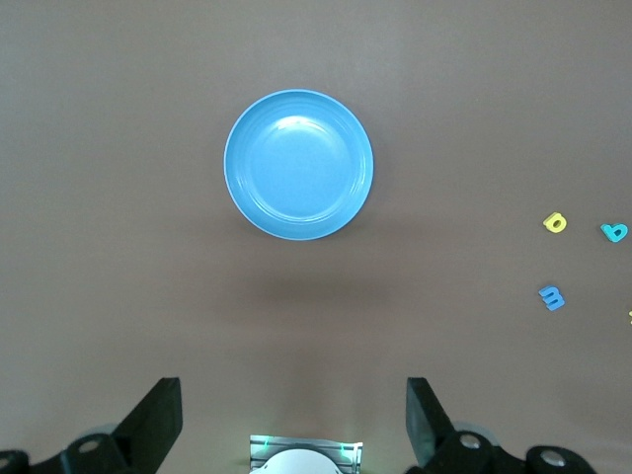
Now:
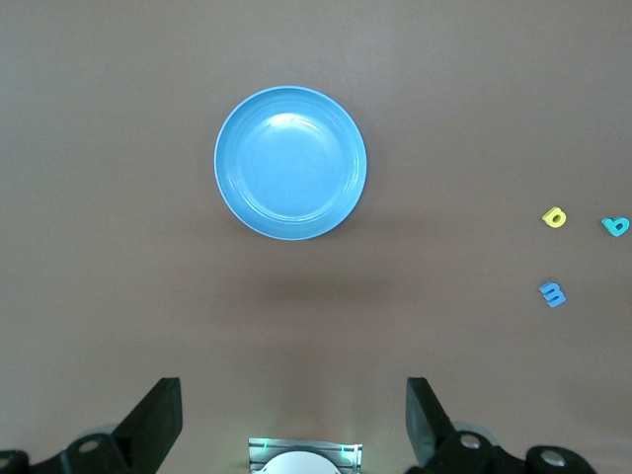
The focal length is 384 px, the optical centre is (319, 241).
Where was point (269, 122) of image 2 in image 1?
[278, 125]
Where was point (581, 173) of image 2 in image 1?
[581, 180]
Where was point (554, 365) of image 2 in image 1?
[552, 368]
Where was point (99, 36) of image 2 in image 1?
[113, 36]
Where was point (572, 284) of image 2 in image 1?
[571, 289]
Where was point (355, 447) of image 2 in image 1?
[355, 446]
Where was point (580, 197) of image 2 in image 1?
[580, 203]
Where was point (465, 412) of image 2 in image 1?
[465, 412]
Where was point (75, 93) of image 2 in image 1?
[88, 92]
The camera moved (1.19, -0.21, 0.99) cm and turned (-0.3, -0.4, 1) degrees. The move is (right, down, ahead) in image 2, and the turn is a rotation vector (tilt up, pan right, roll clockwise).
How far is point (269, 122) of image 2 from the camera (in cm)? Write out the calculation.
In image 1: (278, 125)
Lens distortion: small
Without the rotation = (278, 125) rotated by (0.3, 0.4, -1) degrees = (279, 124)
Disparity in x = 279 - 269 = 10 px
Pixels from centre = 279 - 319 = -40 px
Depth = (focal length * move right - pixels from centre * move ahead) / disparity = (384 * 1.19 - (-40) * 0.99) / 10 = (456.96 - (-39.6)) / 10 = 496.56 / 10 = 49.7 cm
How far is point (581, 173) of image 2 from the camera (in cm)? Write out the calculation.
In image 1: (581, 180)
Lens distortion: small
Without the rotation = (581, 180) rotated by (0.3, 0.4, -1) degrees = (584, 173)
Disparity in x = 584 - 581 = 3 px, too small to triangulate
Depth by eye ~ 51.0 cm
